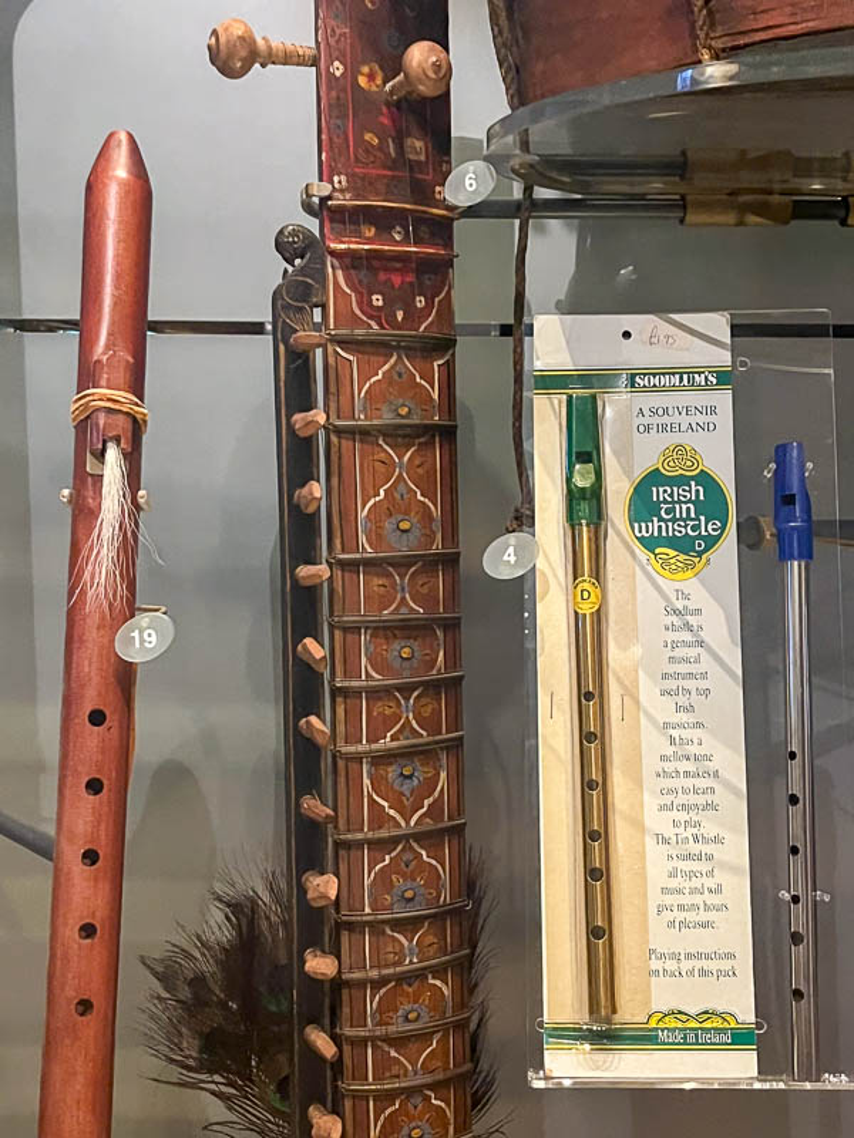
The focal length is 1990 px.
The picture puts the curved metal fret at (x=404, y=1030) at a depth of 1.11 m.
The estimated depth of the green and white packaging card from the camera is 1.10 m.
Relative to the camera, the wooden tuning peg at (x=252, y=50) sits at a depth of 1.08 m.
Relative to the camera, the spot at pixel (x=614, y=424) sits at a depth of 1.11 m.
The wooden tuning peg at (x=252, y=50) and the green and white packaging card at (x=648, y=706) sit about 0.42 m from each other.
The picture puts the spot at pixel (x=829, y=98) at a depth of 1.04 m.
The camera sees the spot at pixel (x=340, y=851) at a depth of 1.11 m.
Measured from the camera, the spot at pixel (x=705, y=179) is 1.18 m away.
